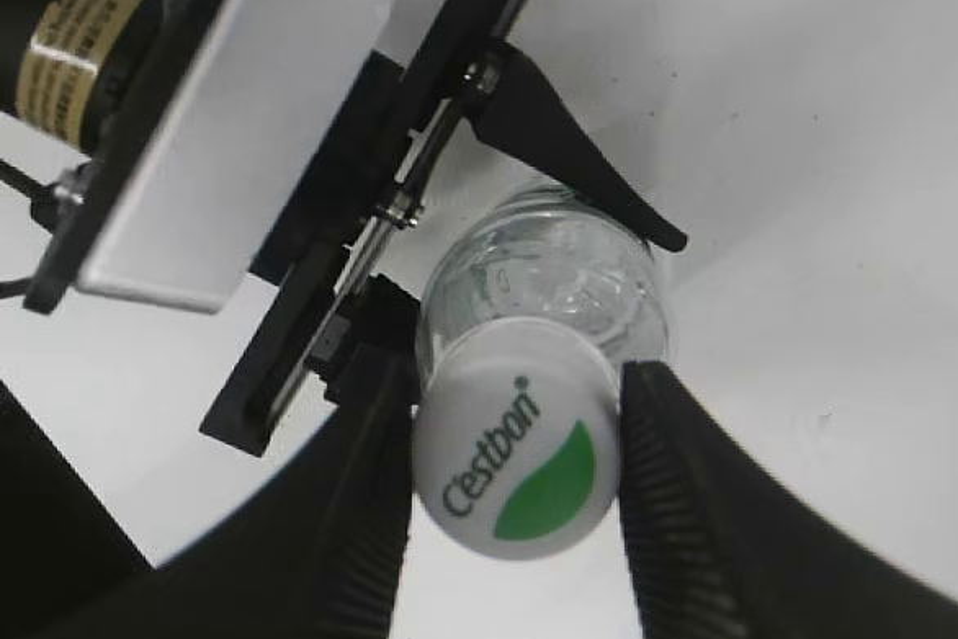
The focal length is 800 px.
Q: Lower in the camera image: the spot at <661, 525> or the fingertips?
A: In the camera image, the spot at <661, 525> appears lower than the fingertips.
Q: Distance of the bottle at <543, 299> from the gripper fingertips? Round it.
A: The fingertips are 4 cm from the bottle at <543, 299>.
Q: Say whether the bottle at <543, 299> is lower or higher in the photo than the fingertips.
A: In the photo, the bottle at <543, 299> appears higher than the fingertips.
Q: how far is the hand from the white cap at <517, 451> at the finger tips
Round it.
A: Estimated at 1 cm.
